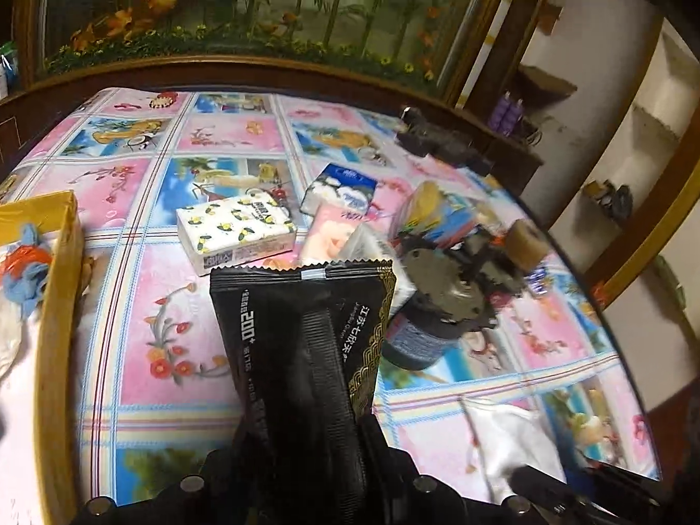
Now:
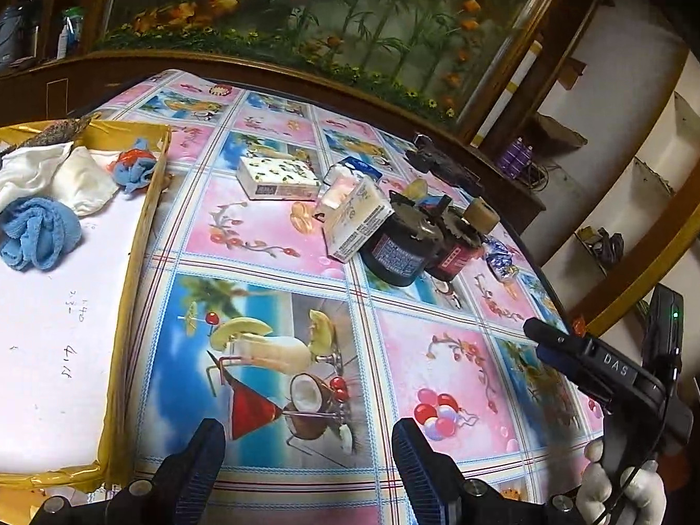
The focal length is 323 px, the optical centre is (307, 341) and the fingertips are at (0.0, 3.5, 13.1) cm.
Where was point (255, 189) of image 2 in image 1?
[202, 262]
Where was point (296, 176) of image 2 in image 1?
[258, 227]
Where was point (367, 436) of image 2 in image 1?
out of view
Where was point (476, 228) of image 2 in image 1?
[519, 264]
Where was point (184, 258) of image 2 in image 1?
[121, 418]
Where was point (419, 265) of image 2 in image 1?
[452, 344]
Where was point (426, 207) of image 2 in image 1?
[454, 248]
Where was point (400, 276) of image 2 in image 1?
[426, 362]
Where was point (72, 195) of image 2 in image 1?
out of view
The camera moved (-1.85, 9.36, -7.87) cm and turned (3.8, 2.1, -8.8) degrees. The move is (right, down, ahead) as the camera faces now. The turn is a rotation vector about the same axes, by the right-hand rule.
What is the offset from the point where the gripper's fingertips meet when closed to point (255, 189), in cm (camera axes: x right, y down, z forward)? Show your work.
Same point in image 1: (202, 262)
Lens distortion: too large to triangulate
Depth ≈ 27.4 cm
Right of the camera ≈ -4.8 cm
Down from the camera ≈ -14.1 cm
Offset = (right, down, depth) − fingertips = (-4.8, -14.1, 27.4) − (0.0, 3.5, 13.1) = (-4.8, -17.6, 14.3) cm
Is that point where the fingertips would close? no
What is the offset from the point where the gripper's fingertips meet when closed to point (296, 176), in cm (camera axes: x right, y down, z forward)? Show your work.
Same point in image 1: (258, 227)
Lens distortion: too large to triangulate
Depth ≈ 29.0 cm
Right of the camera ≈ -1.1 cm
Down from the camera ≈ -16.2 cm
Offset = (right, down, depth) − fingertips = (-1.1, -16.2, 29.0) − (0.0, 3.5, 13.1) = (-1.1, -19.7, 15.9) cm
Is that point where the fingertips would close? no
